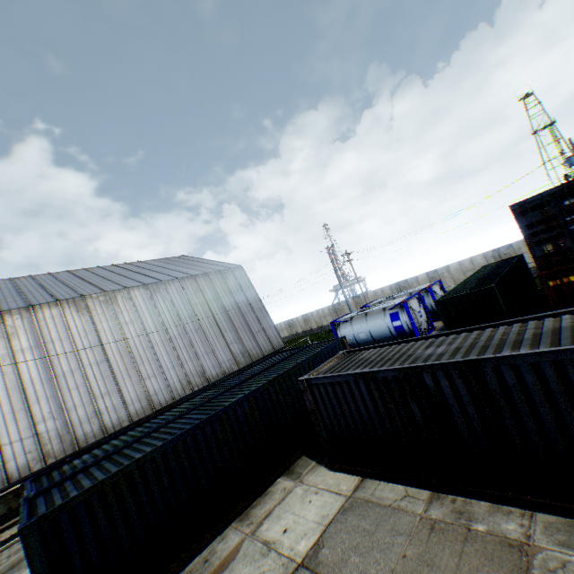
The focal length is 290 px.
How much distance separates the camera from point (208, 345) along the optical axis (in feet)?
79.0

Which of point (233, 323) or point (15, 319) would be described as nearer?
point (15, 319)

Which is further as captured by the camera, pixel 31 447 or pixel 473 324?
pixel 31 447

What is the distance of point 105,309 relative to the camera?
69.1 ft

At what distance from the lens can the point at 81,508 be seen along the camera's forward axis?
256 inches

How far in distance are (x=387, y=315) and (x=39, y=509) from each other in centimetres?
1959

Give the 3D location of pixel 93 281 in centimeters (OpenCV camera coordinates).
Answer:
(-1701, -51, 2527)

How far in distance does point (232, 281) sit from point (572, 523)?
26727mm

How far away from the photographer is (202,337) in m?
24.1

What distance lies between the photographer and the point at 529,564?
463 cm

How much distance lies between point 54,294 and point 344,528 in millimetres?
24109

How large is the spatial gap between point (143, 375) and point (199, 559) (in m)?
15.0

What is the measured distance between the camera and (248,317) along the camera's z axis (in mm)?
27922

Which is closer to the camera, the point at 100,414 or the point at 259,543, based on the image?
the point at 259,543

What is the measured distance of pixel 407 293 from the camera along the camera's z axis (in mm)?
25328

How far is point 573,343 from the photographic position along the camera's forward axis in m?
5.05

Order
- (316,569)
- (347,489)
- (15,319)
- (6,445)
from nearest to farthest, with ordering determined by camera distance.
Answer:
(316,569) → (347,489) → (6,445) → (15,319)

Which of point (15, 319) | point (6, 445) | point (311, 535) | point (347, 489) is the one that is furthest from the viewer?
point (15, 319)

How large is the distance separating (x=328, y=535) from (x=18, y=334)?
20.8 m

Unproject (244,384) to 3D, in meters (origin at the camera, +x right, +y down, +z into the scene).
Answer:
(-1.84, 4.19, 12.37)

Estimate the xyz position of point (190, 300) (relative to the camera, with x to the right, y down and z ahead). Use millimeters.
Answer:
(-8503, 1226, 25312)

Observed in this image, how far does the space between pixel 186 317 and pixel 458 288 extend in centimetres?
2012

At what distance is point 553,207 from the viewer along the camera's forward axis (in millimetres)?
10898
